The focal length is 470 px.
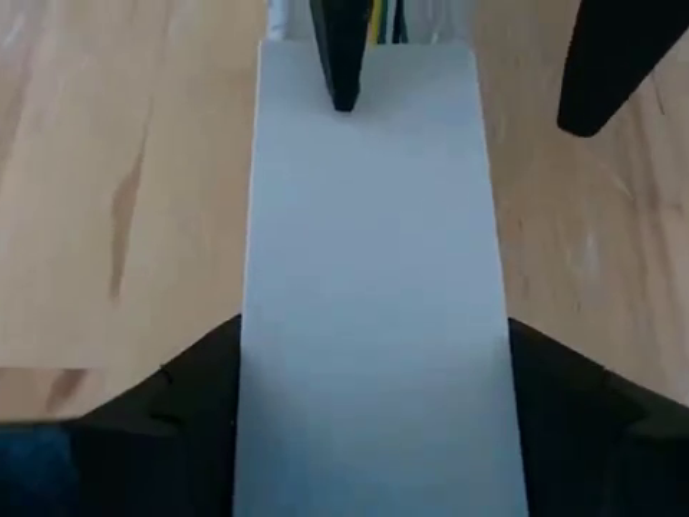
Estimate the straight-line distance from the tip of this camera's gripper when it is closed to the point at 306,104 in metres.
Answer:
0.057

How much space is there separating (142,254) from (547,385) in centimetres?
11.6

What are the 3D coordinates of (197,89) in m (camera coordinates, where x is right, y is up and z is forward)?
(-0.052, 0.059, 0.162)

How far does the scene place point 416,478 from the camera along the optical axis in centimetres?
8.5

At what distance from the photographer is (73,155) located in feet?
0.495

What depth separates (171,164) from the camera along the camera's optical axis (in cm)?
15.1

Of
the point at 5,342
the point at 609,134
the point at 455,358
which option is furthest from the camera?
the point at 609,134

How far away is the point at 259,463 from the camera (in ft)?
0.269

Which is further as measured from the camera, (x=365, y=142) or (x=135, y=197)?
(x=135, y=197)

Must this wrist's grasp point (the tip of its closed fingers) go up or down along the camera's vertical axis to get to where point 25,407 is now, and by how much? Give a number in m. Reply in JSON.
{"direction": "down", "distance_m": 0.022}

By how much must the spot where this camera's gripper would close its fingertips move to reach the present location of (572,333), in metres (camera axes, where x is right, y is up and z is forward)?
(0.060, -0.004, 0.030)

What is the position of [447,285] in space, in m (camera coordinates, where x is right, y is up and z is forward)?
(0.021, -0.005, 0.096)

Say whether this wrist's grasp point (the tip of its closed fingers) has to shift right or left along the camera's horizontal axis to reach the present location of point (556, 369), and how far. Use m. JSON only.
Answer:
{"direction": "right", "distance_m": 0.029}

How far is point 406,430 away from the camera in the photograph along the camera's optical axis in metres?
0.087

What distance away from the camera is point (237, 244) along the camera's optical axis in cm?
14.3

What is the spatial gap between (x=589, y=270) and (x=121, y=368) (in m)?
0.142

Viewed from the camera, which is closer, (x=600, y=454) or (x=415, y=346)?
(x=600, y=454)

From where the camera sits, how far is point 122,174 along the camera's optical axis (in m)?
0.149

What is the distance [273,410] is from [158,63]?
136mm

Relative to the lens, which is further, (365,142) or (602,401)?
(365,142)

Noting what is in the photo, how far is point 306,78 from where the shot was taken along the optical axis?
0.111 metres

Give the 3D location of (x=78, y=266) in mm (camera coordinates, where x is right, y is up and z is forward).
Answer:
(-80, -2, 138)

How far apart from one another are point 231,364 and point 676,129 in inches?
6.78

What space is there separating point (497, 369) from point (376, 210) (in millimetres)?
41

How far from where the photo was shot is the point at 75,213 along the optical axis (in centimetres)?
14.4

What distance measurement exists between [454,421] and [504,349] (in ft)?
0.056

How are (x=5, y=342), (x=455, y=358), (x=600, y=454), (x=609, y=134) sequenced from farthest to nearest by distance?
1. (x=609, y=134)
2. (x=5, y=342)
3. (x=455, y=358)
4. (x=600, y=454)
